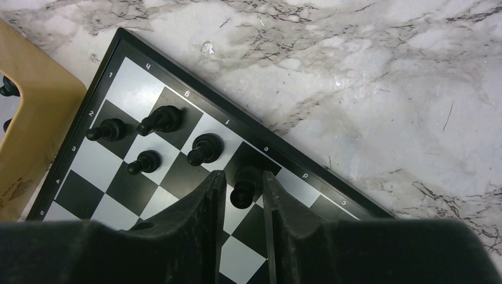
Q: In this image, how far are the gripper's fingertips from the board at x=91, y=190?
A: 12.6 centimetres
